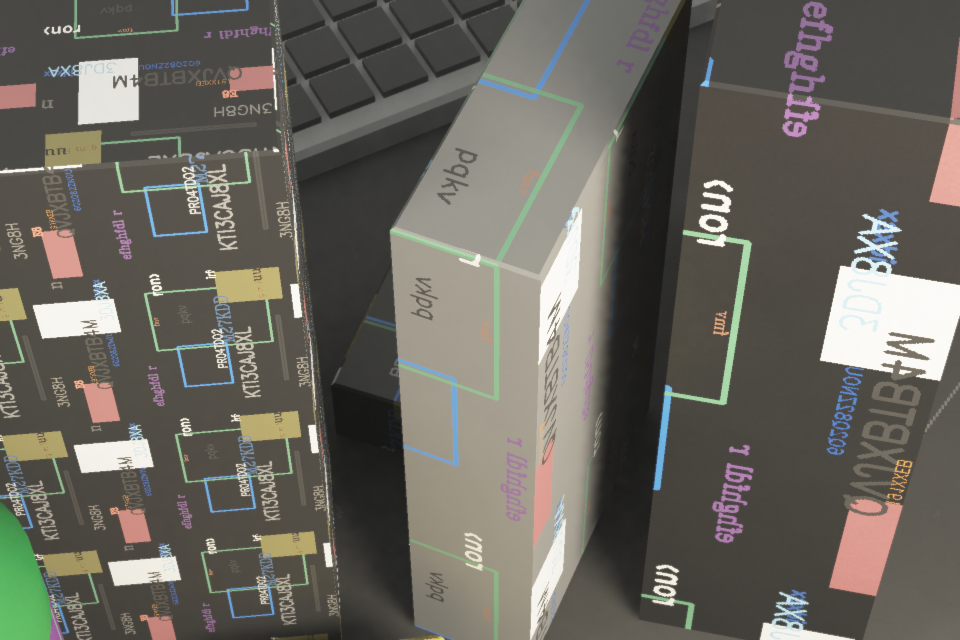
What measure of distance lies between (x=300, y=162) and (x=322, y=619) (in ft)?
0.547

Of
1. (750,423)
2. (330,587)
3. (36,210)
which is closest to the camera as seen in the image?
(36,210)

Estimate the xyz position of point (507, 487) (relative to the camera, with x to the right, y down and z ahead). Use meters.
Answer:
(0.007, 0.040, 0.508)

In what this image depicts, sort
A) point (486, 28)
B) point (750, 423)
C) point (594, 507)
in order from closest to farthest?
1. point (750, 423)
2. point (594, 507)
3. point (486, 28)

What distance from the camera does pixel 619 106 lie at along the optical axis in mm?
465

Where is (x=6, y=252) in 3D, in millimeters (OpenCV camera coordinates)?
(-96, -14, 432)

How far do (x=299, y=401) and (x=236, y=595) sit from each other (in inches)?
3.53

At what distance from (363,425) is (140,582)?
9.6cm

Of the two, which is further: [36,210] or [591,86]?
[591,86]

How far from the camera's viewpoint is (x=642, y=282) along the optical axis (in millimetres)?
550

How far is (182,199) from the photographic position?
0.424 m

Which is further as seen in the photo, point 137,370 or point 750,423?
point 750,423

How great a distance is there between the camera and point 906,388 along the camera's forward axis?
18.76 inches

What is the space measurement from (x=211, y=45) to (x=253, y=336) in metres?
0.067

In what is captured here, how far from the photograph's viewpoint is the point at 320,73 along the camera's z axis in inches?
27.18

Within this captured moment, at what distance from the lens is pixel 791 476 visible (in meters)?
0.515

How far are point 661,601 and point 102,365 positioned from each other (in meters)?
0.184

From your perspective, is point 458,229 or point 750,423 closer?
point 458,229

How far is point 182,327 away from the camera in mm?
458

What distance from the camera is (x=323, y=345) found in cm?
64.4

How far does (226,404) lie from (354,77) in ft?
0.739

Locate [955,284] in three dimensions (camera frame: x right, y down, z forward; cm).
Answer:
(9.9, -0.7, 44.4)

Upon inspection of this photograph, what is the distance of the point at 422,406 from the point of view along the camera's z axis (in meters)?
0.496
